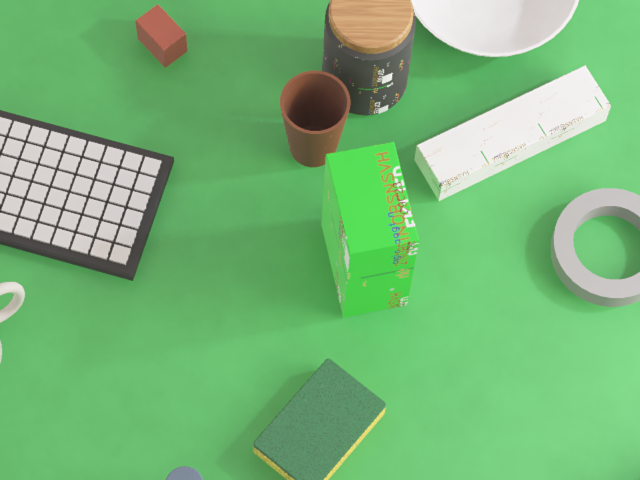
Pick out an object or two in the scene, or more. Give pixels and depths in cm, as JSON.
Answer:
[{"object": "sponge", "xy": [319, 425], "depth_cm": 182.5}]

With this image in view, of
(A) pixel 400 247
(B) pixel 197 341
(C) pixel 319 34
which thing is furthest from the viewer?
(C) pixel 319 34

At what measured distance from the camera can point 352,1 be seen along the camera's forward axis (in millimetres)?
1859

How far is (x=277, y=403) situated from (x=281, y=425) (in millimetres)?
39

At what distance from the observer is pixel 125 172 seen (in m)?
1.926

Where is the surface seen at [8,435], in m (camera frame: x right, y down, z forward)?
(-0.286, 0.179, 1.841)

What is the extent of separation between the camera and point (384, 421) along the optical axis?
1855 mm

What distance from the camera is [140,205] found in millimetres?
1913

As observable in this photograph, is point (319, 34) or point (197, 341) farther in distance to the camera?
point (319, 34)

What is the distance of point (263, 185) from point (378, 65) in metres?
0.171

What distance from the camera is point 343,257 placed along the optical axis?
70.69 inches

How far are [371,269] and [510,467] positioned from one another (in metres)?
0.229

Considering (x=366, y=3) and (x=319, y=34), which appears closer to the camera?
(x=366, y=3)

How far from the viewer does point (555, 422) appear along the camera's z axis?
6.099 feet

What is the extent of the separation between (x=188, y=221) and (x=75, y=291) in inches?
5.03

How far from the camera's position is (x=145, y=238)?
1905 millimetres

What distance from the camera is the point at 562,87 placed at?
1.952 m

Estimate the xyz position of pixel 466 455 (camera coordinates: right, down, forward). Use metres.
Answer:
(0.135, 0.198, 1.845)
